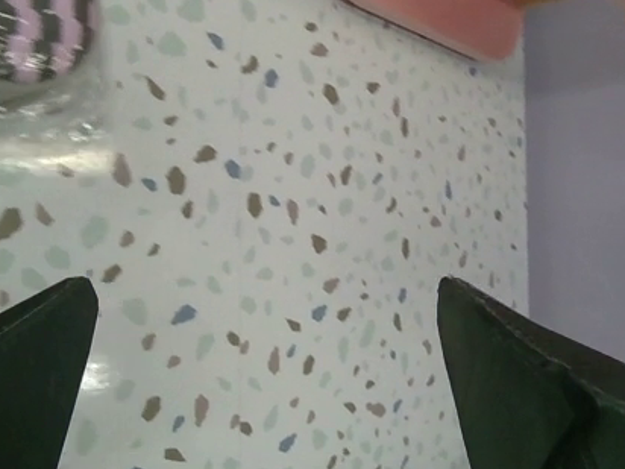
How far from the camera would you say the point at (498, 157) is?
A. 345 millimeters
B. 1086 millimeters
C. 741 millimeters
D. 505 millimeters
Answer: C
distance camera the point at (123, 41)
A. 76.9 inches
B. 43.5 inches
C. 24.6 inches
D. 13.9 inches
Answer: D
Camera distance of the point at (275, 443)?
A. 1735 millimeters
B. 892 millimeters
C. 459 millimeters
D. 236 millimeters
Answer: C
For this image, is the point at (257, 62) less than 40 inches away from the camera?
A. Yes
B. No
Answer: A
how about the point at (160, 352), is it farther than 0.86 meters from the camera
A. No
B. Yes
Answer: A
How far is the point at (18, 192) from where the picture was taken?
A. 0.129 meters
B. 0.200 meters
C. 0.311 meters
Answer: C
